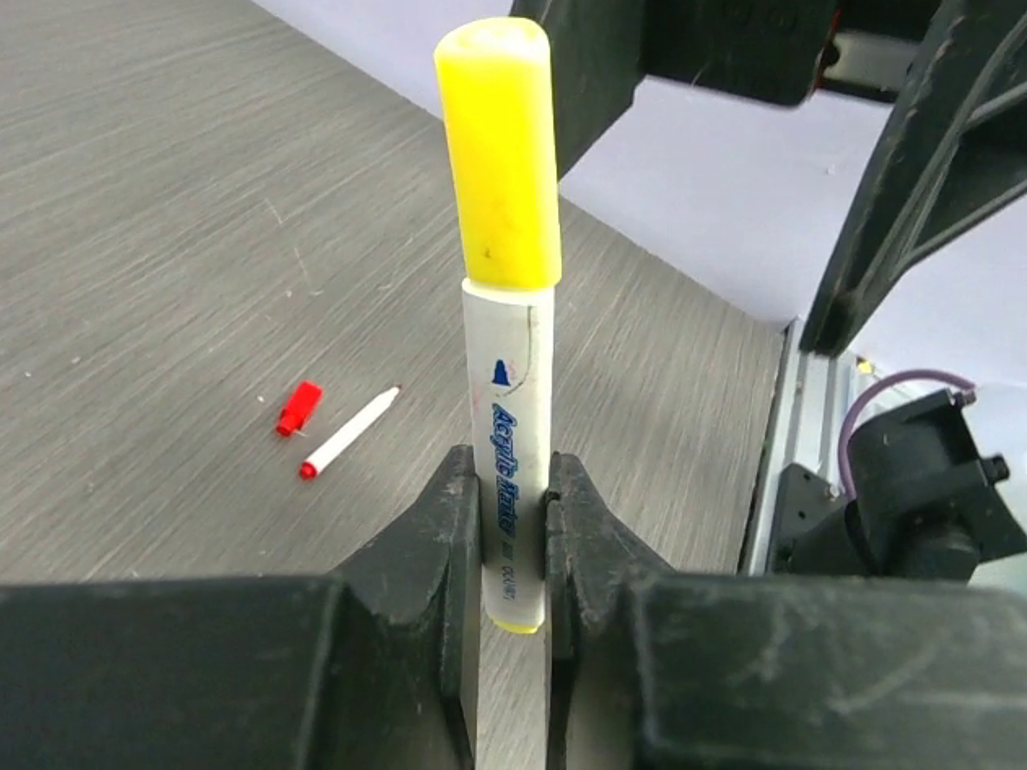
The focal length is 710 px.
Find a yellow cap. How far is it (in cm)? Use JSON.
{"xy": [495, 52], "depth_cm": 7.2}
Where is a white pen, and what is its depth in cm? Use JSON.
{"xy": [376, 407], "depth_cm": 40.2}
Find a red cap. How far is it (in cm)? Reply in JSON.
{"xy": [300, 407], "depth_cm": 37.6}
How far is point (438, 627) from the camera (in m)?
0.063
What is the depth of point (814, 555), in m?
0.419
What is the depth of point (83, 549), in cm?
29.7
